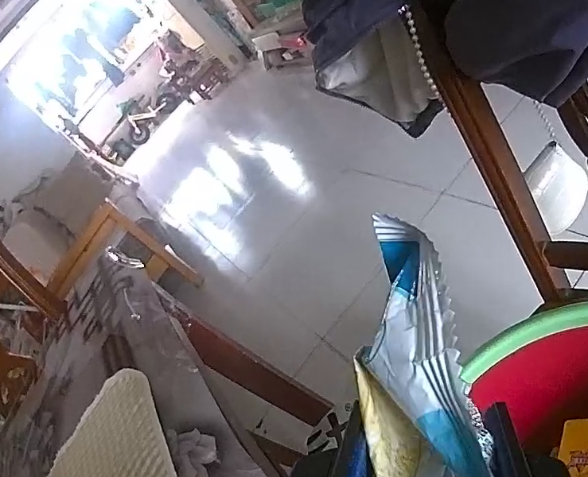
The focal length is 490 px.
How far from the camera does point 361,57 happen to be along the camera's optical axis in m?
0.52

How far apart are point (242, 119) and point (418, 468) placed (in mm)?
3638

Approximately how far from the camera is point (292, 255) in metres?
1.89

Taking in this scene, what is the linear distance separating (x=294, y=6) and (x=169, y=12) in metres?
2.08

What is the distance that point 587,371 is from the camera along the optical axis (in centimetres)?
27.0

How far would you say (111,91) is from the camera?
4.90 m

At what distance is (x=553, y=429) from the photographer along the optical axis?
31.4 centimetres

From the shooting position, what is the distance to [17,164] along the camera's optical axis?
332.9 cm

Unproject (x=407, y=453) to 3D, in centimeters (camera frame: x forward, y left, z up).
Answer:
(9.3, -2.2, -4.5)

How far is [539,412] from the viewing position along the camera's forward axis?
30.1 centimetres

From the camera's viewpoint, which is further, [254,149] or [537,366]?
[254,149]

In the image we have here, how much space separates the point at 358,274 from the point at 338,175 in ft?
2.07

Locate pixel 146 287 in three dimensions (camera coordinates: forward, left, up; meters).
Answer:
(0.599, 0.189, -0.056)

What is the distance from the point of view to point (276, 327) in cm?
166.5

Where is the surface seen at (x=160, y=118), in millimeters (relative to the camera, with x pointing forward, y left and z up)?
(5106, 1498, 1298)

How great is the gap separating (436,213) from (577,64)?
1194 millimetres

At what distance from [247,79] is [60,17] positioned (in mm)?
2310

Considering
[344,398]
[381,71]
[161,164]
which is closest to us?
[381,71]

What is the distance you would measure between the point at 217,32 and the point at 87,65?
4.730 feet

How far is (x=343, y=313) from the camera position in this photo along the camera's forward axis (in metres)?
1.47

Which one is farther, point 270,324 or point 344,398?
point 270,324

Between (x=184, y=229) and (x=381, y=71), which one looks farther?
(x=184, y=229)

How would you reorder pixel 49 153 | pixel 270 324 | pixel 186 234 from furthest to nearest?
pixel 49 153 → pixel 186 234 → pixel 270 324
